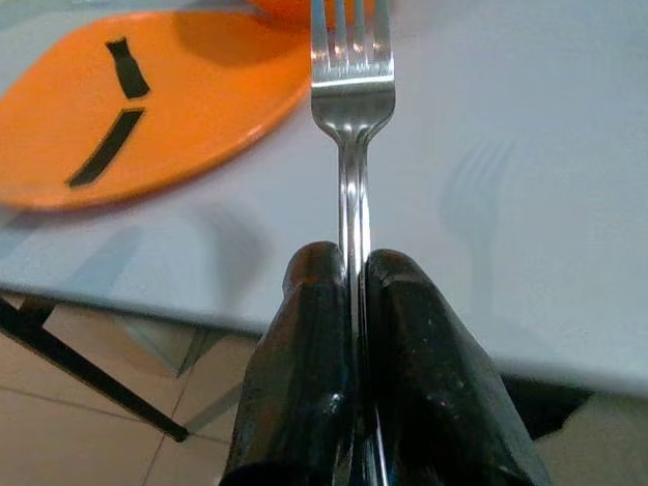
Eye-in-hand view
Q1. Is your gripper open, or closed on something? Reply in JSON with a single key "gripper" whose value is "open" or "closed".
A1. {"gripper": "closed"}

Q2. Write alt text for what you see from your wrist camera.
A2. Two black gripper fingers hold a silver fork upright in the frame above a white table, with an orange plate at the left.

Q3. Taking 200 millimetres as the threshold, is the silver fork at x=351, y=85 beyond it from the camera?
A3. no

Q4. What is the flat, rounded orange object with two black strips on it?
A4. It looks like an orange plate with two pieces of black tape or similar material on it.

